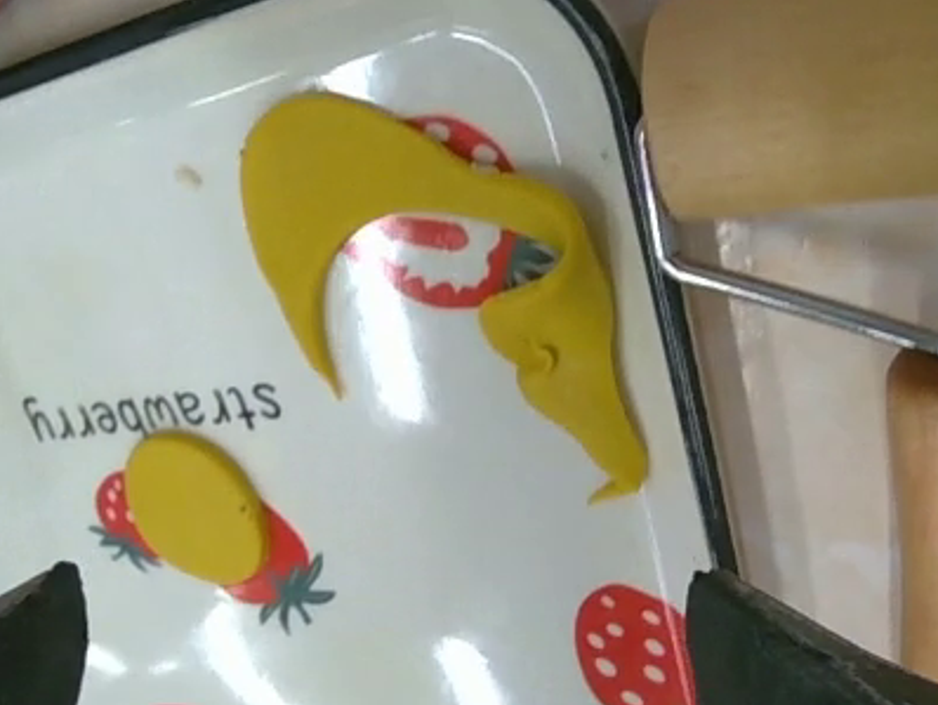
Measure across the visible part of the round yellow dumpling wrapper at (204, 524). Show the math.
True span ≈ 5.5 cm
Edge pixels: (151, 434), (238, 580)
Span in the image = √((238 - 151)² + (580 - 434)²) = 170 px
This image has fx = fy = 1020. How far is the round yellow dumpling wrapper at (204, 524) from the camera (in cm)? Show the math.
Distance from the camera = focal length × true span / span in the image = 1020 × 5.5 / 170 = 33.0 cm
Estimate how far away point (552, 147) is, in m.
0.222
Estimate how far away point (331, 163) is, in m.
0.243
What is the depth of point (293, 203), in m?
0.253
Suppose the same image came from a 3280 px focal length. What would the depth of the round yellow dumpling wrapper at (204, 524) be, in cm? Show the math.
Distance from the camera = focal length × true span / span in the image = 3280 × 5.5 / 170 = 106.1 cm
